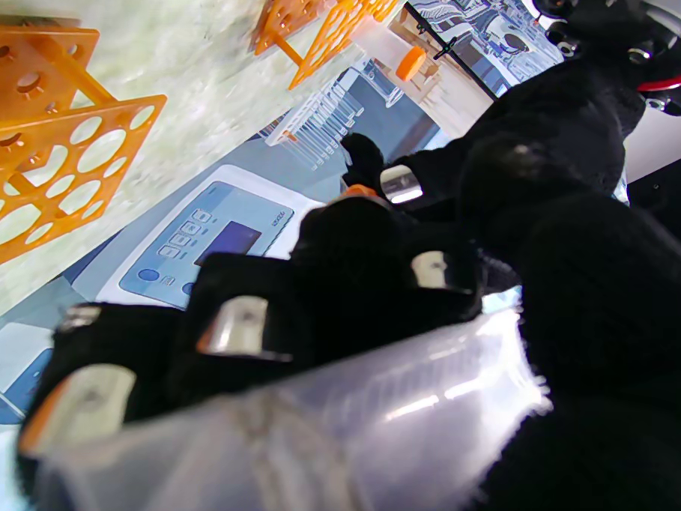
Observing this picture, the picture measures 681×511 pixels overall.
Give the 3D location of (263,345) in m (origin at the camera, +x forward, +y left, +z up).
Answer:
(0.069, 0.013, -0.015)

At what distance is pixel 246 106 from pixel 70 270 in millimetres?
350

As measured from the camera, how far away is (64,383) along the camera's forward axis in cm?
6.2

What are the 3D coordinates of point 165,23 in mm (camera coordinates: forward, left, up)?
(251, 111, 148)

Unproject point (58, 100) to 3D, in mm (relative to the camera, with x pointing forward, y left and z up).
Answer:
(207, 151, 83)

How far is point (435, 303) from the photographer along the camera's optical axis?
0.262ft

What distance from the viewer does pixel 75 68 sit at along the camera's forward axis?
0.609 ft

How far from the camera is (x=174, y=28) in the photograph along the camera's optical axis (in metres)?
0.263

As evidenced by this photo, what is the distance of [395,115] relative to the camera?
50.93 inches

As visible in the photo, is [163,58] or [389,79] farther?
[389,79]

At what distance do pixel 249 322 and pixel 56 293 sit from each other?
611 mm

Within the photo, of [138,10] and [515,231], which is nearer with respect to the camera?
[515,231]

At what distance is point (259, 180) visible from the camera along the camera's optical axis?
0.902m

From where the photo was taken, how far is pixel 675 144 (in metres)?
3.651

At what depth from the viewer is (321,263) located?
0.079 metres

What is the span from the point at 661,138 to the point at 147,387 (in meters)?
4.648

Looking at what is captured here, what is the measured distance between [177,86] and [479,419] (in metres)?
0.344

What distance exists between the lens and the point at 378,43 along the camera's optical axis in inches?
17.45

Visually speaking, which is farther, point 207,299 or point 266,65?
point 266,65

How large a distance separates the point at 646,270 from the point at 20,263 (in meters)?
0.417

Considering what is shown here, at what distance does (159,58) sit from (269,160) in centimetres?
68.8

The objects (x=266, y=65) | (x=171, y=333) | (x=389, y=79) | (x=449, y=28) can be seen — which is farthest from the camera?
(x=449, y=28)

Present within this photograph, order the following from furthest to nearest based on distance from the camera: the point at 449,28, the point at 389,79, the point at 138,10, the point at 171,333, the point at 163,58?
the point at 449,28
the point at 389,79
the point at 163,58
the point at 138,10
the point at 171,333
